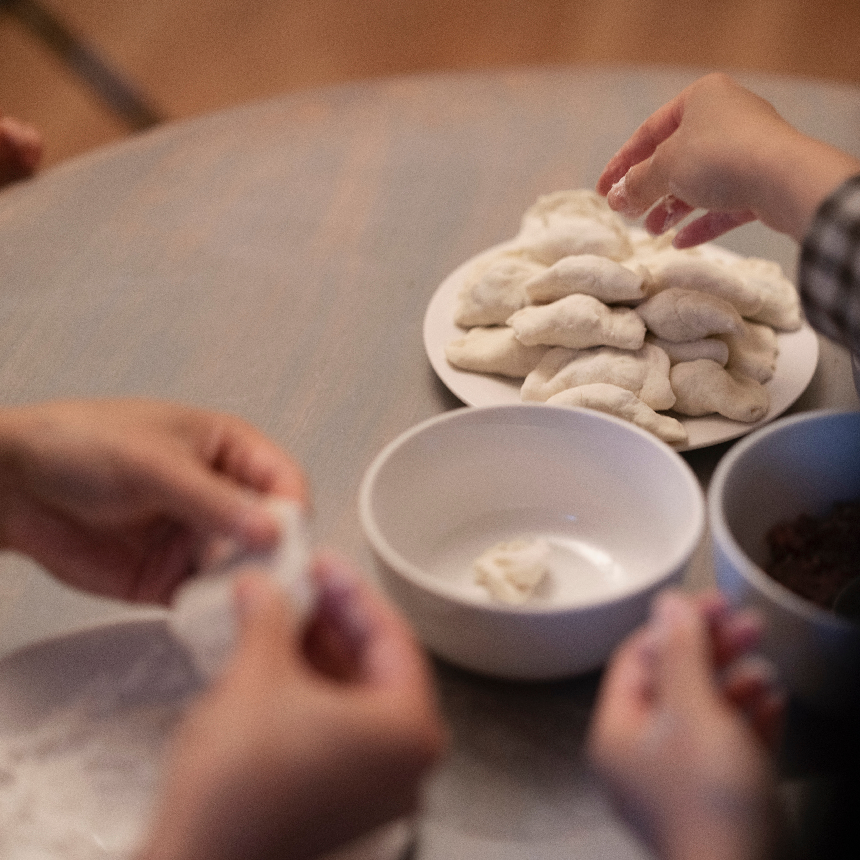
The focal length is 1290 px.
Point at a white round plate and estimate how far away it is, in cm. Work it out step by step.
Location: (509, 388)
Edge pixels: (423, 339), (805, 388)
Span in the image = √((805 − 423)² + (388 − 339)²) = 385 px
Physical span ≈ 22.2 cm
Distance from the camera = focal length × physical span / span in the image = 1290 × 22.2 / 385 = 74.4 cm
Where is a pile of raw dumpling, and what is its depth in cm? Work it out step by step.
Location: (621, 320)
Edge pixels: (463, 289), (776, 348)
Span in the image = √((776 − 463)² + (348 − 289)²) = 319 px
Physical span ≈ 18.1 cm
Distance from the camera = focal length × physical span / span in the image = 1290 × 18.1 / 319 = 73.2 cm
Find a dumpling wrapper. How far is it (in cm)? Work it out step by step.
Location: (218, 591)
Edge pixels: (183, 646), (303, 529)
Span in the image = √((303 − 183)² + (646 − 529)²) = 168 px
Physical span ≈ 6.5 cm
Distance from the camera = focal length × physical span / span in the image = 1290 × 6.5 / 168 = 49.9 cm
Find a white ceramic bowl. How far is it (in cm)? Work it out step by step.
Location: (528, 494)
Edge pixels: (367, 536), (704, 525)
Span in the image = √((704 − 367)² + (536 − 525)²) = 337 px
Physical span ≈ 16.5 cm
Distance from the camera = focal length × physical span / span in the image = 1290 × 16.5 / 337 = 63.2 cm
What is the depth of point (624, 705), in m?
0.473
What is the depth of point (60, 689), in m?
0.565
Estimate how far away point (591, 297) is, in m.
0.728
